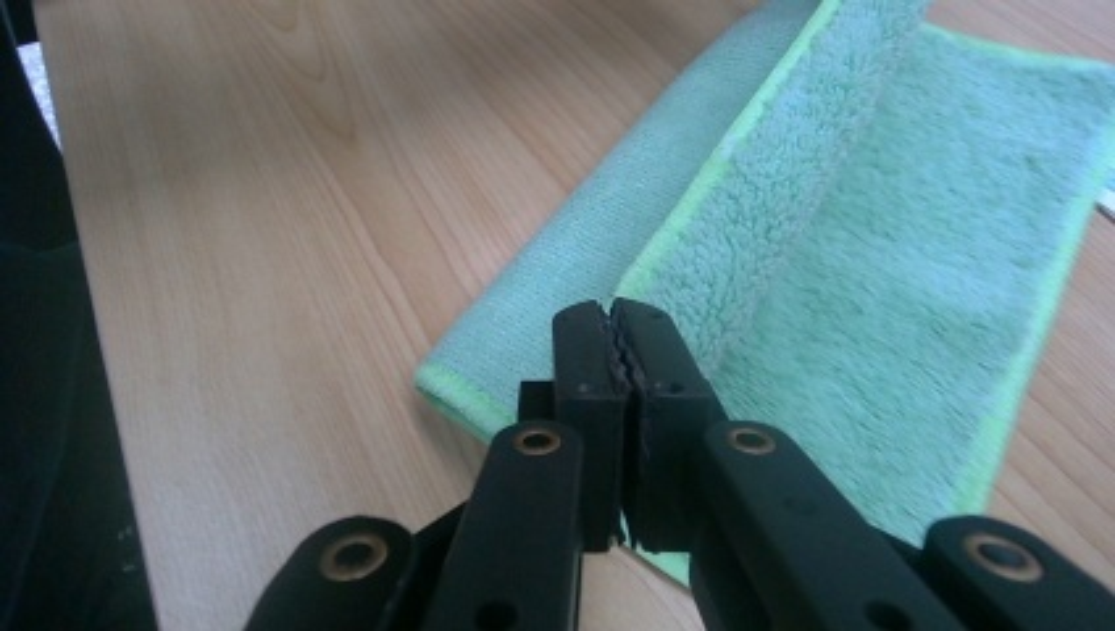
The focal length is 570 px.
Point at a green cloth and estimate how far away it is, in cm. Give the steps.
Position in the image: (834, 203)
Edges: (588, 179), (1042, 338)
Span in the image = sqrt((1042 - 588)**2 + (338 - 179)**2) = 481 px
Real span ~ 15.1 cm
Distance from the camera = focal length * real span / span in the image = 570 * 15.1 / 481 = 17.9 cm
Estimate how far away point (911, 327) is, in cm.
17.5
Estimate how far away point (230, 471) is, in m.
0.157
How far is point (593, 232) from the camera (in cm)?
18.8
